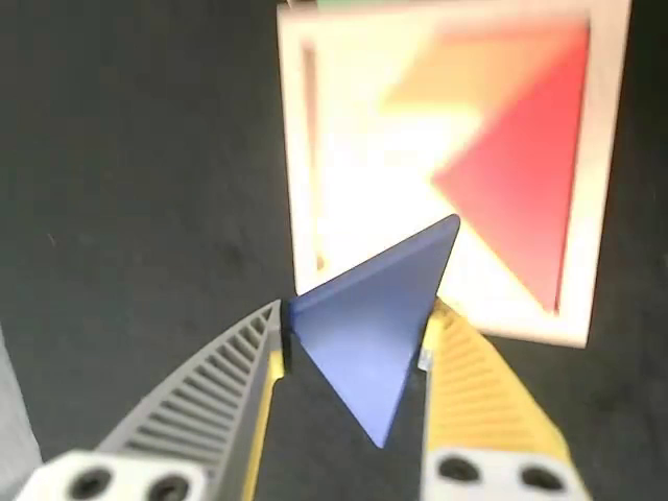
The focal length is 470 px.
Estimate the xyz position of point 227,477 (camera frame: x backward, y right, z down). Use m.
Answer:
(-0.077, -0.015, 0.037)

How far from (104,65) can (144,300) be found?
0.420ft

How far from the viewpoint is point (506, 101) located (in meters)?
0.172

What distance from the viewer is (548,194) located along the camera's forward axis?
17.6 centimetres

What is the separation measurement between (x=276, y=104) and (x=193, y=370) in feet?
0.464

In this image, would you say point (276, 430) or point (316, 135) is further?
point (276, 430)

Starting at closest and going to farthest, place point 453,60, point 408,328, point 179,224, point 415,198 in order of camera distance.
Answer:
point 408,328
point 453,60
point 415,198
point 179,224

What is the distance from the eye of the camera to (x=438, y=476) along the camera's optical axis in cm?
7.3

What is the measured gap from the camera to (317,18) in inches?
7.40

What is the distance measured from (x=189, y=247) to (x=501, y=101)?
0.545 feet

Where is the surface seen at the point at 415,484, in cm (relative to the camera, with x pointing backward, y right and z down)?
(-23.8, 4.7, 12.0)

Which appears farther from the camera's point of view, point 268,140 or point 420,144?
point 268,140

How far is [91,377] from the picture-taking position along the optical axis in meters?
0.317

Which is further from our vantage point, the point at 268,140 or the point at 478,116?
the point at 268,140

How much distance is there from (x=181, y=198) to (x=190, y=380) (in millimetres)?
164

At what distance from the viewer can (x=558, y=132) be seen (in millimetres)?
169

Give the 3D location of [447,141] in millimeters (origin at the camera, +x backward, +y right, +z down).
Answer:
(-185, 48, -40)

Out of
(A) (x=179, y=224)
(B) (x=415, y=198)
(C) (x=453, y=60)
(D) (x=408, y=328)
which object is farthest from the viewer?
(A) (x=179, y=224)

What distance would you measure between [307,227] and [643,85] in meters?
0.136

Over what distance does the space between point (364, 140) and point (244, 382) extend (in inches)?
5.05

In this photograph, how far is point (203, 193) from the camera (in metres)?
0.239

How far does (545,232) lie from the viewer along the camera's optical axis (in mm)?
180

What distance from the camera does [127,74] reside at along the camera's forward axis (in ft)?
0.772
